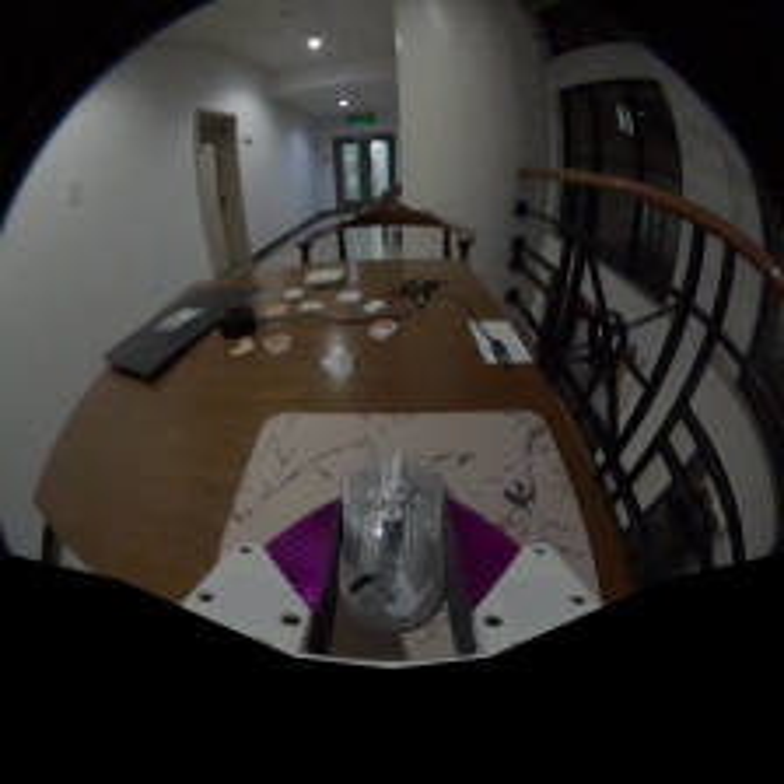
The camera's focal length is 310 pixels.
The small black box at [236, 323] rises one inch from the table.
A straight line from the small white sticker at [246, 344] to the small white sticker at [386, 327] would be eight inches long.
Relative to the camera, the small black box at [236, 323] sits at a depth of sixteen inches.
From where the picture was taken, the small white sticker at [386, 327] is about sixteen inches away.
